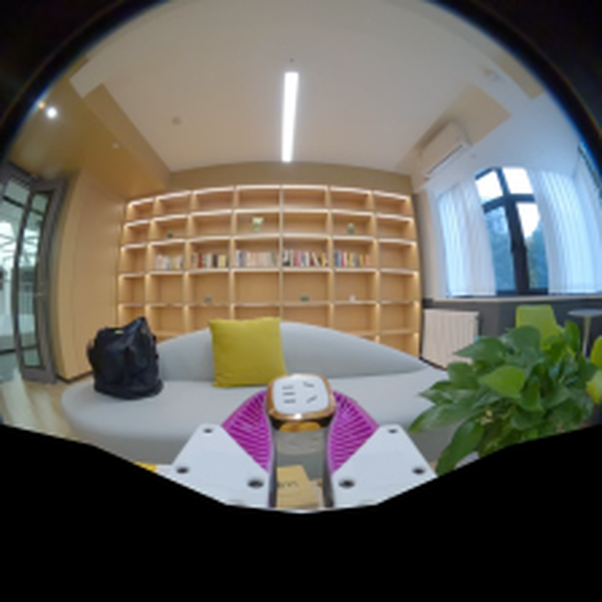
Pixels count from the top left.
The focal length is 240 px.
What is the depth value of the surface at (x=116, y=291)?
From the viewpoint of this photo, the surface at (x=116, y=291) is 2.25 m away.
Say whether the surface at (x=186, y=296) is located less than 4.2 m from the camera that shot this. Reply YES or NO.
YES
Which would the camera see as farther away: the surface at (x=232, y=299) or the surface at (x=133, y=434)?
Between the surface at (x=232, y=299) and the surface at (x=133, y=434), the one lying at greater depth is the surface at (x=232, y=299).
Please report the distance between the lens and the surface at (x=162, y=323).
The picture puts the surface at (x=162, y=323) at a depth of 2.53 m.
how far the surface at (x=116, y=291) from the surface at (x=186, y=296)
The vector from the surface at (x=116, y=291) to the surface at (x=186, y=296) has a length of 1.03 m.
Check whether the distance from the camera to the surface at (x=318, y=256) is below 5.2 m. Reply YES or NO.
YES
Camera distance of the surface at (x=305, y=192)?
The z-distance from the camera to the surface at (x=305, y=192) is 2.60 m.
